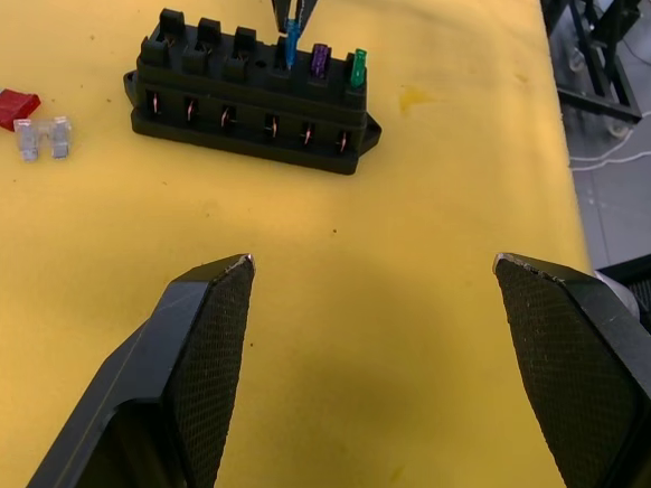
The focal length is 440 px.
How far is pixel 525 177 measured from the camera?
21.3 centimetres

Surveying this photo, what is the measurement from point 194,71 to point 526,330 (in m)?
0.145

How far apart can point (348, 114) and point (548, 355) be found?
4.74 inches

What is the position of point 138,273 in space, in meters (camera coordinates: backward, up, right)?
(-0.142, -0.009, -0.060)

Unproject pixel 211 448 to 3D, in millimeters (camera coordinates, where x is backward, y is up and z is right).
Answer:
(-74, -34, -19)

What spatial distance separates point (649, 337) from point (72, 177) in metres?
0.174

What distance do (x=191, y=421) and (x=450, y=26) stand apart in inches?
11.27

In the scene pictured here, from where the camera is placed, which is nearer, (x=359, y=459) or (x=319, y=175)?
(x=359, y=459)

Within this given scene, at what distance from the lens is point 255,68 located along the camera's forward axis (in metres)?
0.171

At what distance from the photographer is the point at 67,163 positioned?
0.531 ft

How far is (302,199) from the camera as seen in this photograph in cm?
17.5

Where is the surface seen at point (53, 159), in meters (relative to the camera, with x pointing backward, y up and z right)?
(-0.162, 0.031, -0.101)

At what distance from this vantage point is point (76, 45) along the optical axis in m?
0.192

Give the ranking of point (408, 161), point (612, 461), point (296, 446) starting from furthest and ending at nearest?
1. point (408, 161)
2. point (296, 446)
3. point (612, 461)

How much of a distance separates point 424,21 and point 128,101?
187 mm

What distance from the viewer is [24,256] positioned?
138 millimetres

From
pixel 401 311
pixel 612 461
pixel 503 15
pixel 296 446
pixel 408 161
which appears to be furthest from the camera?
pixel 503 15

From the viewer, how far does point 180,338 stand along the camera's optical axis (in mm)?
65

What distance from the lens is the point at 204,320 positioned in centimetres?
7.1

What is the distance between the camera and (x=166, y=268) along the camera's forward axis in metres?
0.145

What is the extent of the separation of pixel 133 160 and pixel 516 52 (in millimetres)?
245

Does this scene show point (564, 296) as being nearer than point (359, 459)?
Yes

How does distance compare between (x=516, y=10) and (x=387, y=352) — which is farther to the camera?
(x=516, y=10)
